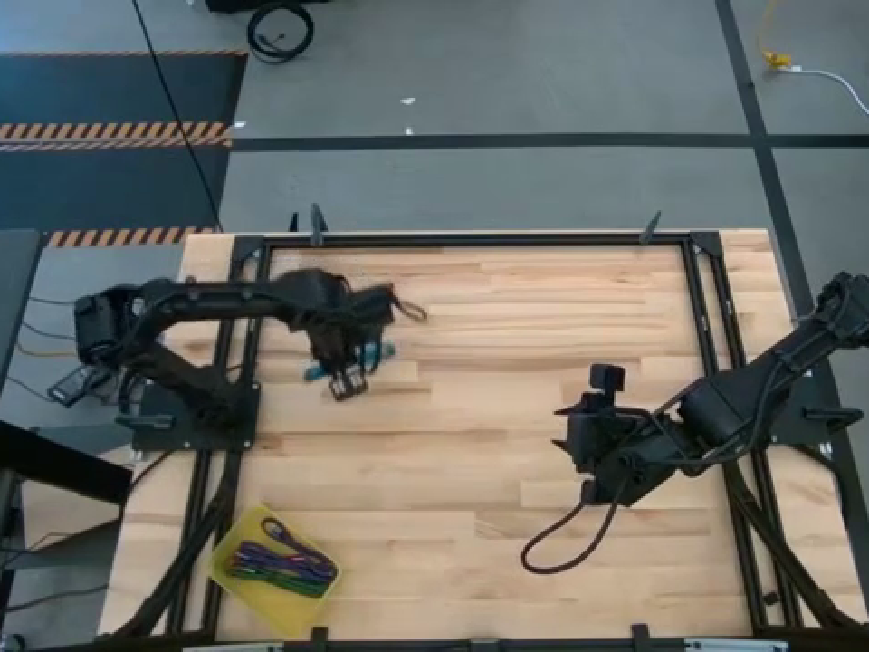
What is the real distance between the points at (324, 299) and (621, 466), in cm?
42.9
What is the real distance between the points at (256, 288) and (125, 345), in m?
0.160
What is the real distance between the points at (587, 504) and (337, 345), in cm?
43.3
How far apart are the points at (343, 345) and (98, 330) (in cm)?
33.0
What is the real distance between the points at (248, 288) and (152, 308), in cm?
11.2
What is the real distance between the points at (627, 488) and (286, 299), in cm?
47.6
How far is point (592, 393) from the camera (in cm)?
75.9
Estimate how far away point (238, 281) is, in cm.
73.3
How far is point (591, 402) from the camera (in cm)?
75.9
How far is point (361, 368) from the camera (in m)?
0.923
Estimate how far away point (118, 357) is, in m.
0.684
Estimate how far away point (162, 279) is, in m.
0.684
